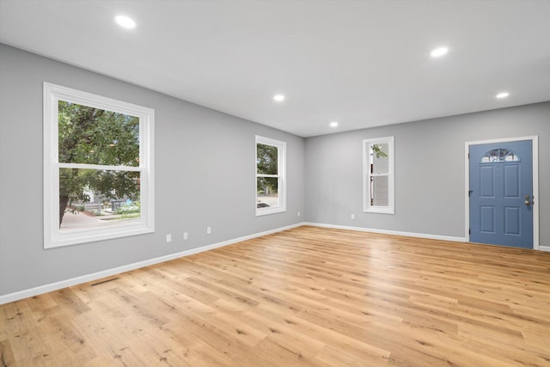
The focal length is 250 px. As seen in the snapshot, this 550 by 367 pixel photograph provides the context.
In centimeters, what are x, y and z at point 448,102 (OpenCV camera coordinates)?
(313, -146, 444)

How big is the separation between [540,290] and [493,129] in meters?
3.37

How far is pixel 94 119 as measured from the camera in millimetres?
3324

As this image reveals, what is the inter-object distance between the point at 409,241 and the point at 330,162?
284cm

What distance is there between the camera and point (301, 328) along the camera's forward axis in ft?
6.81

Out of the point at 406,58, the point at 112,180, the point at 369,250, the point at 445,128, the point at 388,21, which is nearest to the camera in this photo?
the point at 388,21

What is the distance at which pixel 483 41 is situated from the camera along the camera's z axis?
255 centimetres

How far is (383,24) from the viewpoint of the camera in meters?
2.27

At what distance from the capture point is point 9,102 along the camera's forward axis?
2598mm

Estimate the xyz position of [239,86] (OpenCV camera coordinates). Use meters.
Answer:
(-0.54, -1.46, 3.70)

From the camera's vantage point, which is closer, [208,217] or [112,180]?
[112,180]

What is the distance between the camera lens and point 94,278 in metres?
3.17

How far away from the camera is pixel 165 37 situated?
2475 millimetres

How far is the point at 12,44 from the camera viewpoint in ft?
8.45

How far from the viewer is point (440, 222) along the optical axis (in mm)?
5375

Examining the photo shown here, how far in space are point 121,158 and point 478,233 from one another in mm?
6691

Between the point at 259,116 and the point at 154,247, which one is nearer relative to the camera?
the point at 154,247

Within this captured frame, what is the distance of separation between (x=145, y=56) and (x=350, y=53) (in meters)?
2.35

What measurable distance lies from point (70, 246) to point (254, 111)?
3.60 m

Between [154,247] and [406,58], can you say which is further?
[154,247]

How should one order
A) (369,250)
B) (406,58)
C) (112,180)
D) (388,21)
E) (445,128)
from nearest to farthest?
(388,21) → (406,58) → (112,180) → (369,250) → (445,128)

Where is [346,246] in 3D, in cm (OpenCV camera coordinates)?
(142, 124, 487)

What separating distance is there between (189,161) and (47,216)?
80.0 inches
